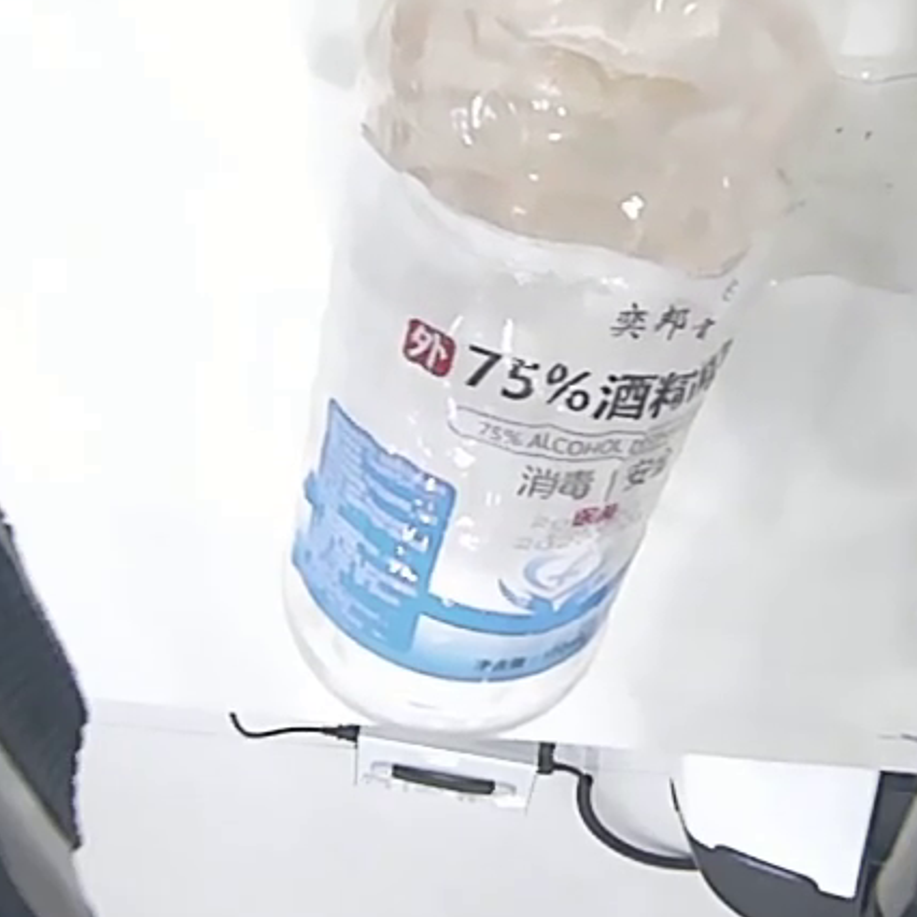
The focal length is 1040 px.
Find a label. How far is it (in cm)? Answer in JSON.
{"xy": [509, 399], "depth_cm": 14.1}
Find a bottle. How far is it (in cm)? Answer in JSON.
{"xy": [595, 85], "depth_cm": 12.5}
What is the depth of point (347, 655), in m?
0.18
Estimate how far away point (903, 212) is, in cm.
18.2
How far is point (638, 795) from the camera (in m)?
1.43
